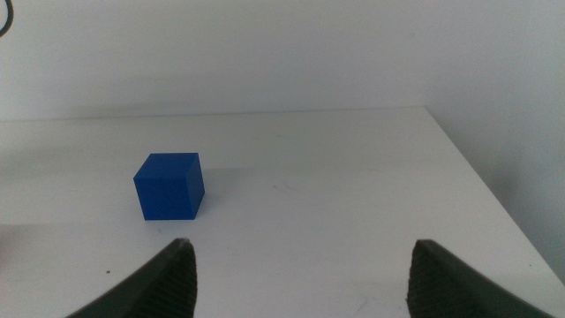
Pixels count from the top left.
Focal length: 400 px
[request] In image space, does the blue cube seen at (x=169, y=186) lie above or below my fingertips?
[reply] above
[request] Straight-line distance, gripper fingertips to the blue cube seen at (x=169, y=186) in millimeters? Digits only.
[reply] 295
